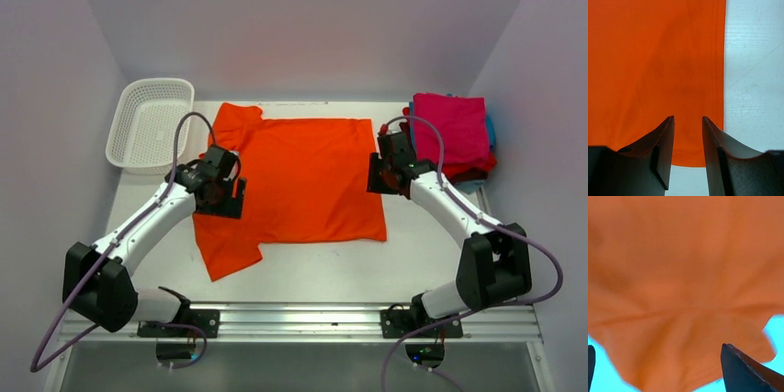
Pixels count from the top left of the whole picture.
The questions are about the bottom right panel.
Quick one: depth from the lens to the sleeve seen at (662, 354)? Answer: 27.3 centimeters
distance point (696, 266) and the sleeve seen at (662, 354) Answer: 10.0 centimeters
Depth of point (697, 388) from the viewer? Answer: 29.1 centimeters
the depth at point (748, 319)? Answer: 26.1 centimeters
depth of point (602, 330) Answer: 26.2 centimeters
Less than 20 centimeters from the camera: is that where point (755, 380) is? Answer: yes
